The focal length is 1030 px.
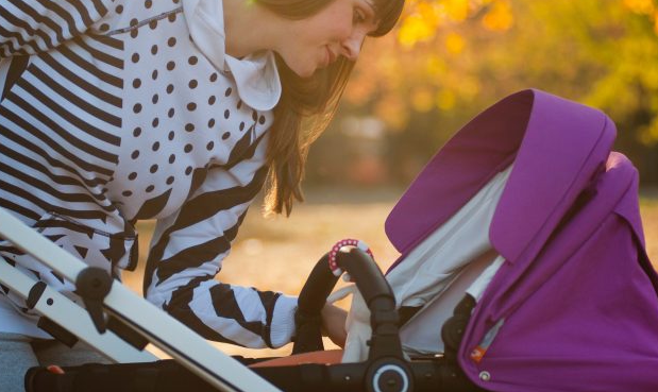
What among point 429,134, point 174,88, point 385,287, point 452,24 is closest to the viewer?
point 385,287

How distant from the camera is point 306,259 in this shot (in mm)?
11829

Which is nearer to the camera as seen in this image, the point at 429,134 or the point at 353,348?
the point at 353,348

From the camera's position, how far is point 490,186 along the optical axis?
2090 millimetres

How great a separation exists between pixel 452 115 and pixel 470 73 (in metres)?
4.79

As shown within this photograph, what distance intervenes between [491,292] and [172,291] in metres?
0.76

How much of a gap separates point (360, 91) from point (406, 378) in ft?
64.9

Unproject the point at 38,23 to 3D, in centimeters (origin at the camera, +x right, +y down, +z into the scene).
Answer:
(-55, -33, 196)

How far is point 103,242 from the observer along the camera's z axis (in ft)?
6.99

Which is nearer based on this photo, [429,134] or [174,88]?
[174,88]

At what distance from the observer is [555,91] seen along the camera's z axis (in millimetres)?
21241

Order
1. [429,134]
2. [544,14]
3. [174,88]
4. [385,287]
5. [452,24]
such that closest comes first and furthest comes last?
[385,287] < [174,88] < [452,24] < [544,14] < [429,134]

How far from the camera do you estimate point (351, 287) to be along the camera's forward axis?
2.16 m

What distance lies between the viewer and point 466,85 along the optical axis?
19.4 metres

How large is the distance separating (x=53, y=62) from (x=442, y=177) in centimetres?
83

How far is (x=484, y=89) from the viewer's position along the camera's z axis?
24313 millimetres

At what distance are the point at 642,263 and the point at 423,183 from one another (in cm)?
48

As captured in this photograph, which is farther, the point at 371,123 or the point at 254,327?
the point at 371,123

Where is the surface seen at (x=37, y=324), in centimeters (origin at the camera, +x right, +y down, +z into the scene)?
(-59, 26, 209)

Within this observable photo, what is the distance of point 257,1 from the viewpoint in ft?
7.15

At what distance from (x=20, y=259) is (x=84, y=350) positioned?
0.28 metres

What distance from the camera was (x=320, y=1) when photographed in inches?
84.3

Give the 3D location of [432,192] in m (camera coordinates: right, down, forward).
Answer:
(0.22, -0.01, 2.19)
